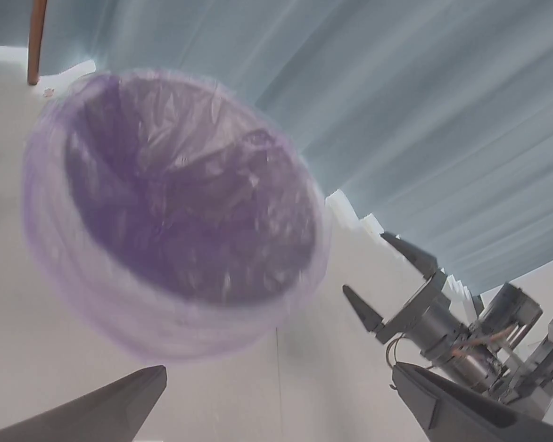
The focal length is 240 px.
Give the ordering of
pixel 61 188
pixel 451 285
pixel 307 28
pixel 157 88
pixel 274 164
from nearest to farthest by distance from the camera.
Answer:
pixel 61 188 → pixel 157 88 → pixel 274 164 → pixel 307 28 → pixel 451 285

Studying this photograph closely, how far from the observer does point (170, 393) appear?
258 millimetres

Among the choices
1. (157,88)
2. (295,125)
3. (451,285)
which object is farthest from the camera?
(451,285)

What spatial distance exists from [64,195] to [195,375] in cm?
30.0

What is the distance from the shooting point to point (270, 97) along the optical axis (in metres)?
0.524

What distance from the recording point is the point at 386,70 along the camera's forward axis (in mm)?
504

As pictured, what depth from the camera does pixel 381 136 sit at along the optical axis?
558 millimetres

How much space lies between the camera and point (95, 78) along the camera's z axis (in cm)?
14.3

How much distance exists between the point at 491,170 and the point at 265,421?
925 millimetres

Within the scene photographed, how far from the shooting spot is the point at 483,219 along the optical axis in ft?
2.727

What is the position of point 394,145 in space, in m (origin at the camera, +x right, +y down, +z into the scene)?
(0.282, -0.186, 0.546)

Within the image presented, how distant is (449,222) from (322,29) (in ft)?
2.748

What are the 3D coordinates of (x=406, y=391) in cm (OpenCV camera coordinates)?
(4.8, 6.1, 7.0)

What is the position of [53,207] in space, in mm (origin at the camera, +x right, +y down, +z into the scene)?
(-112, -10, 97)

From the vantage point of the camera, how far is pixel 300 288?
17.8cm

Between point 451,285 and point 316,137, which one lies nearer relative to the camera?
point 316,137

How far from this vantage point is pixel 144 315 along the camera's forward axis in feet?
0.355

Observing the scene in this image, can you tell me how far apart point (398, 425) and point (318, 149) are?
30.90 inches

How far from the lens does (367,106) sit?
56.2 cm

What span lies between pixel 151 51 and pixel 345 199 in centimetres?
75.3

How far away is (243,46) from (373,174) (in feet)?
1.775

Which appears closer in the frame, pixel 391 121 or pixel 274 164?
pixel 274 164

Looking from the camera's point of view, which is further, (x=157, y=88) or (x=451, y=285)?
(x=451, y=285)
